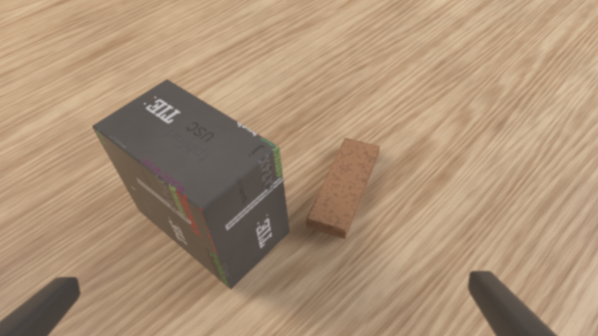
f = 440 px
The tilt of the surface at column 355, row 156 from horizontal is 0°.
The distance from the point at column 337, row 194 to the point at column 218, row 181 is 9 cm.
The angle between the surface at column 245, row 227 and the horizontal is 90°.
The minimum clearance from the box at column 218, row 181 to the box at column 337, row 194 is 1 cm.
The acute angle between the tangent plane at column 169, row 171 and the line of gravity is 90°.
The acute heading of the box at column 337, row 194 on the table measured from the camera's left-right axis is 68°.
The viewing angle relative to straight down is 42°.
